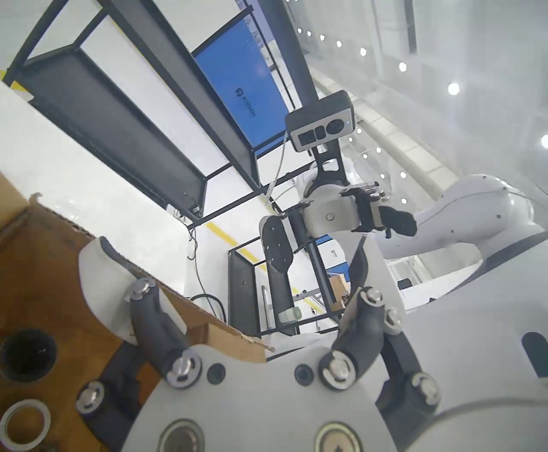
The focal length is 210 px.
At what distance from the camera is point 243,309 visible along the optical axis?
5.424 feet

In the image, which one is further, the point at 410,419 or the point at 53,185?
the point at 53,185

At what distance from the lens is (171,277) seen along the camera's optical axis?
47.3 cm

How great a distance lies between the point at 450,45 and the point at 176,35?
439.5 centimetres

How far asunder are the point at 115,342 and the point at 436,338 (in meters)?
0.461

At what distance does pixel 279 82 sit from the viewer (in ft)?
8.253

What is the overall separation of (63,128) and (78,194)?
443 millimetres

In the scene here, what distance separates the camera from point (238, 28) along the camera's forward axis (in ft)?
6.641

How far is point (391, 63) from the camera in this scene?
12.459 feet

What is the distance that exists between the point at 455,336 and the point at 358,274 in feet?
0.914

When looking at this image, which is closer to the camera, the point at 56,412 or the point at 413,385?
the point at 413,385

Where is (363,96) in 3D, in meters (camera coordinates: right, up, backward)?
(2.373, 3.109, -4.633)

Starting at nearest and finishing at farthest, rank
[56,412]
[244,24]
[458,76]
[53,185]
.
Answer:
[56,412], [53,185], [244,24], [458,76]

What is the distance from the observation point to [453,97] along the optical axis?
3350mm

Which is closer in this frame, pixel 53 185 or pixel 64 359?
pixel 64 359

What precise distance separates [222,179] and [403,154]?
4.125m

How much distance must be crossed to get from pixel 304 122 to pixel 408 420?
8.82 inches

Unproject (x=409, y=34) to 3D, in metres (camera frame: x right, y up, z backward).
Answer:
(2.524, 3.349, -3.166)

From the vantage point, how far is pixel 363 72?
4.479m

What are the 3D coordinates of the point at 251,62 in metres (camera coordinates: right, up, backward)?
(-0.117, 1.919, -2.281)

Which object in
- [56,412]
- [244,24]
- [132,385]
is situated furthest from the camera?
[244,24]

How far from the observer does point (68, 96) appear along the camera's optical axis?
24.41 inches

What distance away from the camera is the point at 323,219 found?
0.747 feet
